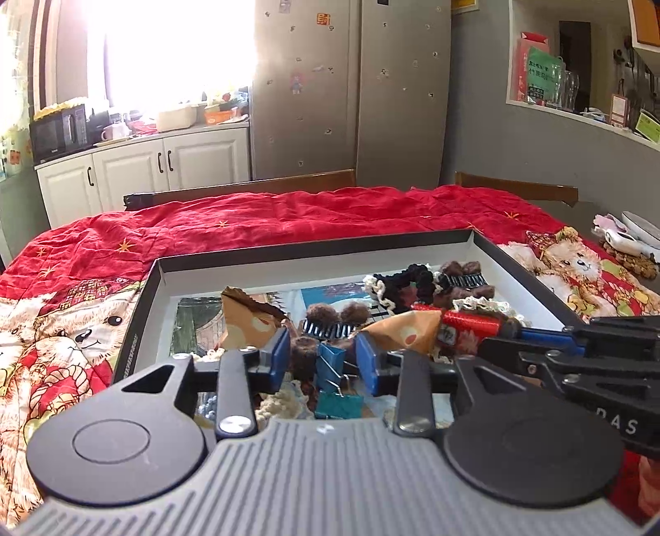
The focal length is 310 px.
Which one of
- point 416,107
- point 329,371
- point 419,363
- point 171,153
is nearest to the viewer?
point 419,363

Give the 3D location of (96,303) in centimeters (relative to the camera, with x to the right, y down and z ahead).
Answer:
(-22.7, 4.0, 23.8)

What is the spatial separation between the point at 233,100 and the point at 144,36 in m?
0.91

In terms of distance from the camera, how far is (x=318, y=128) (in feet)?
3.93

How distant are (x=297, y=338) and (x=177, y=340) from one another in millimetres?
96

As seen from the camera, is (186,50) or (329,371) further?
(186,50)

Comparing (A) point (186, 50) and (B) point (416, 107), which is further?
(A) point (186, 50)

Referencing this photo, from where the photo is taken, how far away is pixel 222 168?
1.50 metres

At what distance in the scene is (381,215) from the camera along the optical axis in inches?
17.05

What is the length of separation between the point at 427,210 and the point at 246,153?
1.28 metres

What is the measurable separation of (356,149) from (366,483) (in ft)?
4.46

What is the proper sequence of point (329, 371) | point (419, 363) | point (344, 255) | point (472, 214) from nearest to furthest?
point (419, 363), point (329, 371), point (344, 255), point (472, 214)

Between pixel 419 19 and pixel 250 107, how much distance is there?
874 mm

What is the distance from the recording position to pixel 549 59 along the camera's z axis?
2.422 feet

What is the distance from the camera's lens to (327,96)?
1139mm

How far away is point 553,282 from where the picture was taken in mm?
288

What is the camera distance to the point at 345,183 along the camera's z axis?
566 mm

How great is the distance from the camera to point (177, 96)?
5.165ft

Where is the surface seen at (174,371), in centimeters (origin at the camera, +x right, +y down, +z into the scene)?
(-4.8, 3.4, 8.3)

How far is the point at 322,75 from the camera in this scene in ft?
3.57

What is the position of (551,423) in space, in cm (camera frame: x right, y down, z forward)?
(5.0, 3.6, 4.8)

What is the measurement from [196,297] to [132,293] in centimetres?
8.0

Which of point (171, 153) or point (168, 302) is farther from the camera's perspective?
point (171, 153)
